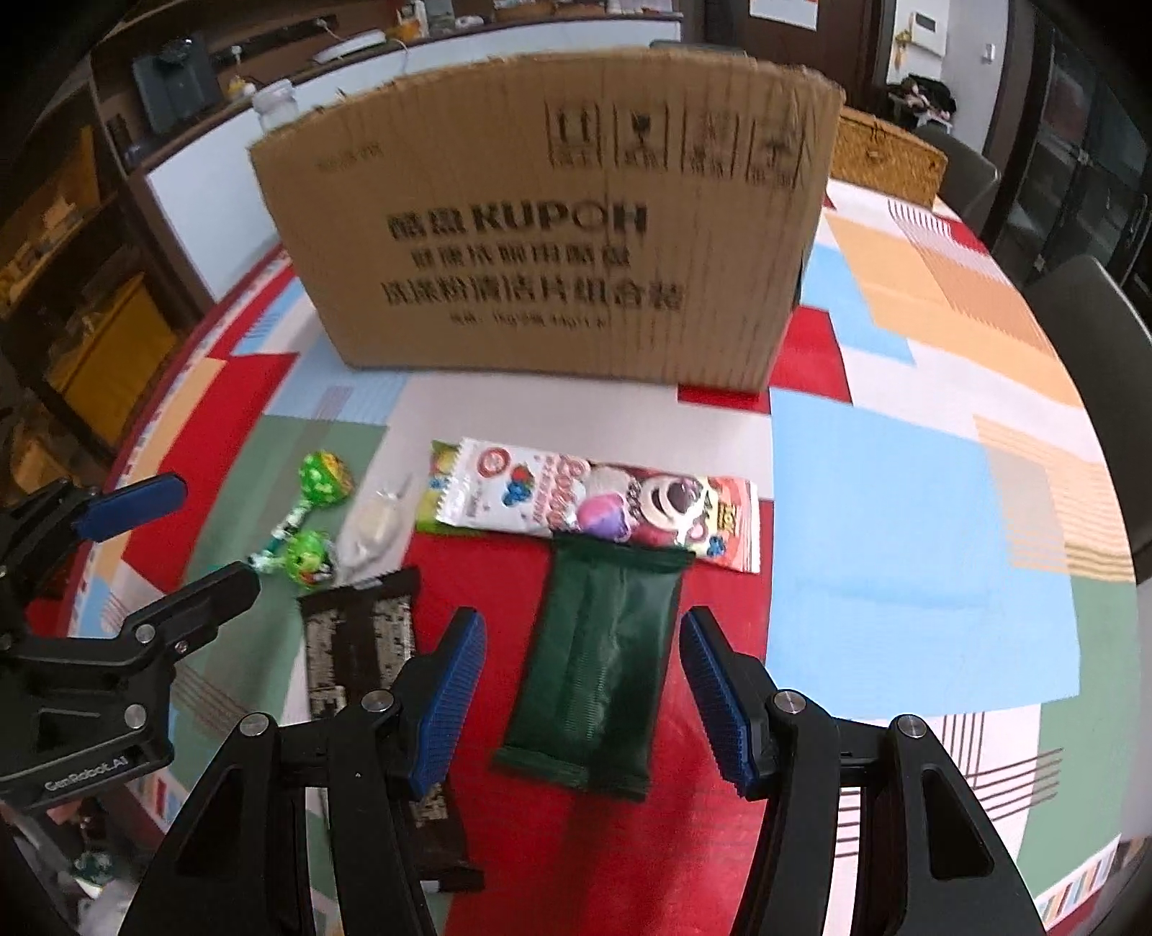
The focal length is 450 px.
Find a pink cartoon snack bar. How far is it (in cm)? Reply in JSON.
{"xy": [510, 489], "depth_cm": 17.1}
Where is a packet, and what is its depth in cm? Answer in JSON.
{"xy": [358, 628], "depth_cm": 14.7}
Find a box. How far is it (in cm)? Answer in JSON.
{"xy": [618, 212], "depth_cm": 13.1}
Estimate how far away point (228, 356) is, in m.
0.268
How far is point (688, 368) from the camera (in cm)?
19.5
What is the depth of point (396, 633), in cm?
14.6
